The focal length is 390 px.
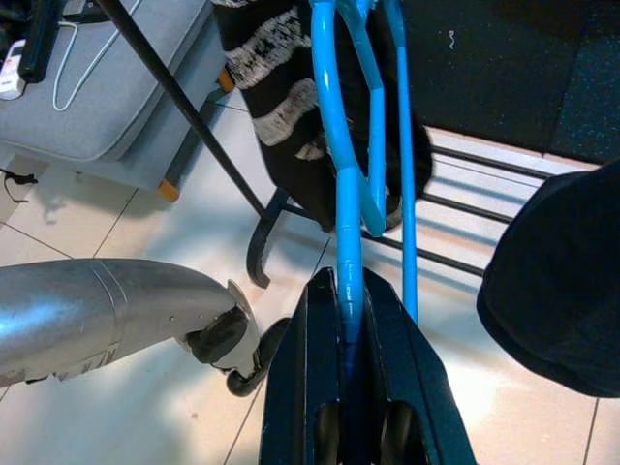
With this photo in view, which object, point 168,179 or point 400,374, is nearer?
point 400,374

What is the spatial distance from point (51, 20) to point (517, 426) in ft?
3.990

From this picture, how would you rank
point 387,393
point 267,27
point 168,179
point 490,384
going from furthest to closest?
point 168,179 → point 490,384 → point 267,27 → point 387,393

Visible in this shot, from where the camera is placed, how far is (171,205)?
3.380ft

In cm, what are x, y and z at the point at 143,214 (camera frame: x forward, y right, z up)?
(103.9, -43.0, 3.3)

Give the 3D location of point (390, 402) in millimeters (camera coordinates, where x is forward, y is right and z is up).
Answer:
(64, 14, -29)

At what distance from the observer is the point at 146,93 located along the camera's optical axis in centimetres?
74.1

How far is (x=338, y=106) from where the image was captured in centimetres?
10.6

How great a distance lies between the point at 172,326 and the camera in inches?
17.64

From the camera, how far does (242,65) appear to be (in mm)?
254

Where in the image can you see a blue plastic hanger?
(344,145)

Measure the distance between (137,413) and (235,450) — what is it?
0.792ft

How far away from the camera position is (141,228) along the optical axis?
40.37 inches

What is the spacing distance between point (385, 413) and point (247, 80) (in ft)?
0.784

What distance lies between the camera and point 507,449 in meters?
0.673

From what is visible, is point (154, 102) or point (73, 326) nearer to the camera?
point (73, 326)

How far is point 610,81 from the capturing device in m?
0.832

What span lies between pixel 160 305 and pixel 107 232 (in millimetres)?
747
